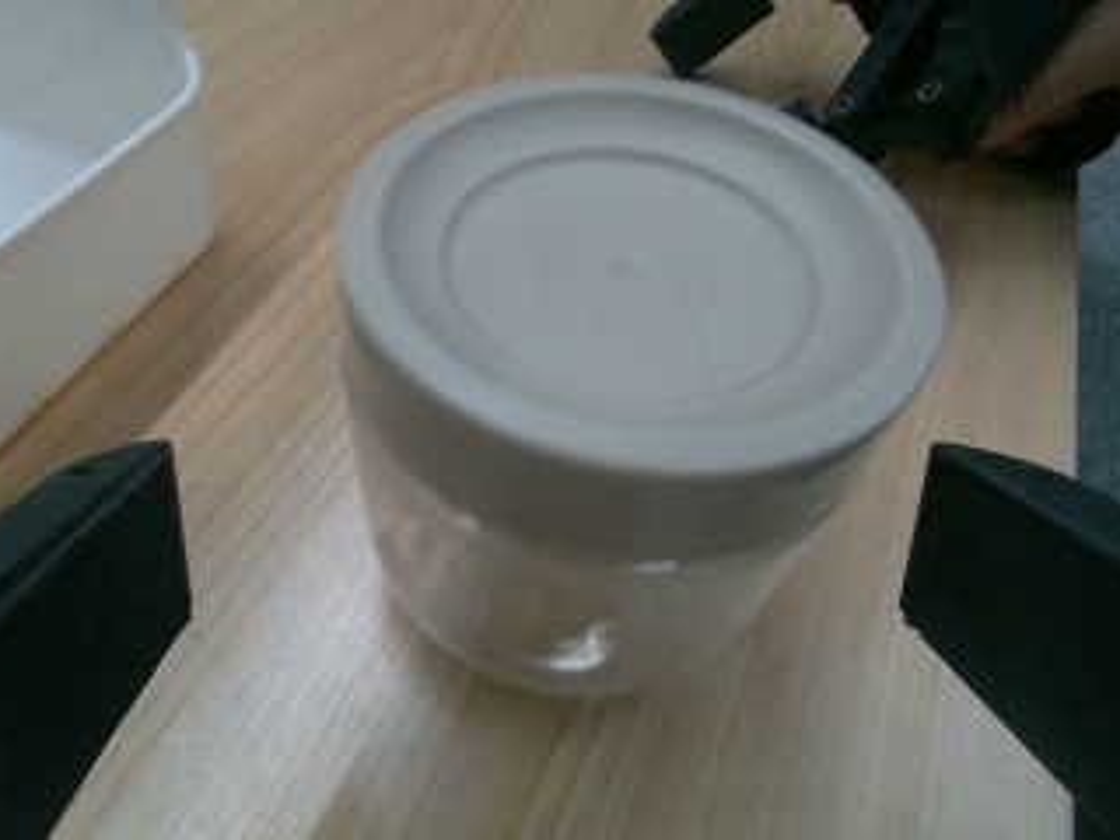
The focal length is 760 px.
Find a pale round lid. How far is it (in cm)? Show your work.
Pixel: (645, 278)
Edges: (340, 252), (943, 302)
Size in pixels = √((943 − 340)² + (302 − 252)²) = 605 px
Actual size ≈ 7.6 cm
Distance from the camera = focal length × actual size ÷ size in pixels = 760 × 7.6 ÷ 605 = 9.5 cm
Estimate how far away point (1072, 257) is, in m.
0.24
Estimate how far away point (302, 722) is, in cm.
14.6
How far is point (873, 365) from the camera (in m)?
0.09
